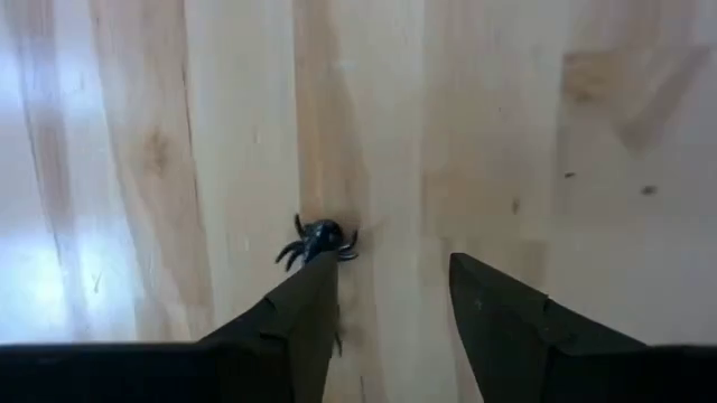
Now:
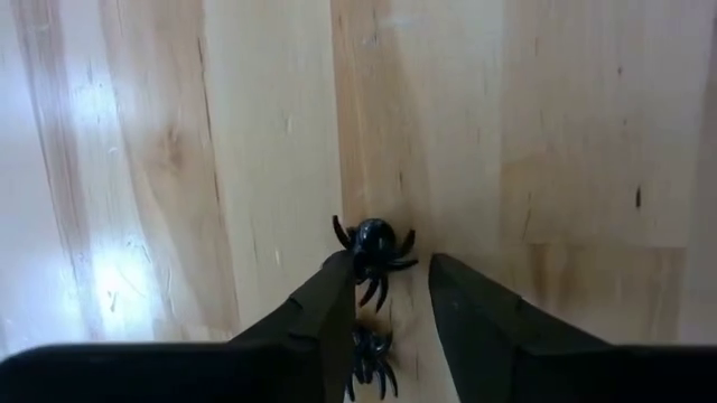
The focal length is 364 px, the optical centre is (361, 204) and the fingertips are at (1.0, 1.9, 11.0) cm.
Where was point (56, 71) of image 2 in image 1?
[49, 77]
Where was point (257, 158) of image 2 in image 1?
[231, 164]
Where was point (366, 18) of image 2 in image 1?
[322, 60]
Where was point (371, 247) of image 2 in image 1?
[323, 241]
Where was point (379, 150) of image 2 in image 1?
[330, 162]
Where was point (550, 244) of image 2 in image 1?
[456, 238]
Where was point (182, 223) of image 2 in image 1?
[163, 215]
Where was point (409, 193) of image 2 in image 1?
[352, 196]
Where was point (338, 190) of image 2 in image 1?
[297, 193]
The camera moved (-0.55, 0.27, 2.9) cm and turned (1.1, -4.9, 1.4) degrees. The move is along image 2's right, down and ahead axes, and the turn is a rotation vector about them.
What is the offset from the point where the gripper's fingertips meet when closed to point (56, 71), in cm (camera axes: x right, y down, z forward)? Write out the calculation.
Match in image 1: (49, 77)
Lens distortion: small
With the camera's turn undone = (49, 77) rotated by (-1.1, 4.9, -1.4) degrees = (98, 99)
Disparity in x = 98 - 56 = 42 px
Pixels from centre = 98 - 361 = -263 px
Depth = (focal length * move right - pixels from centre * move ahead) / disparity = (364 * (-0.55) - (-263) * 2.9) / 42 = (-200.2 - (-762.7)) / 42 = 562.5 / 42 = 13.4 cm
Right of the camera ~ -11.4 cm
Down from the camera ~ -5.0 cm
Offset = (right, down, depth) - fingertips = (-11.4, -5.0, 13.4) - (1.0, 1.9, 11.0) = (-12.4, -6.9, 2.4) cm
Would closing now pinch that exact spot? no
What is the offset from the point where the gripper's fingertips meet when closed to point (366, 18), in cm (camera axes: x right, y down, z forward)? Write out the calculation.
Match in image 1: (322, 60)
Lens distortion: small
With the camera's turn undone = (322, 60) rotated by (-1.1, 4.9, -1.4) degrees = (350, 69)
Disparity in y = 69 - 18 = 51 px
Pixels from centre = 69 - 204 = -135 px
Depth = (focal length * move down - pixels from centre * move ahead) / disparity = (364 * 0.27 - (-135) * 2.9) / 51 = (98.28 - (-391.5)) / 51 = 489.78 / 51 = 9.6 cm
Right of the camera = (x - centre x) * depth / focal length = (366 - 361) * 9.6 / 364 = 0.1 cm
Down from the camera = (y - centre y) * depth / focal length = (18 - 204) * 9.6 / 364 = -4.9 cm
Offset = (right, down, depth) - fingertips = (0.1, -4.9, 9.6) - (1.0, 1.9, 11.0) = (-0.9, -6.8, -1.4) cm
Would closing now pinch that exact spot? no
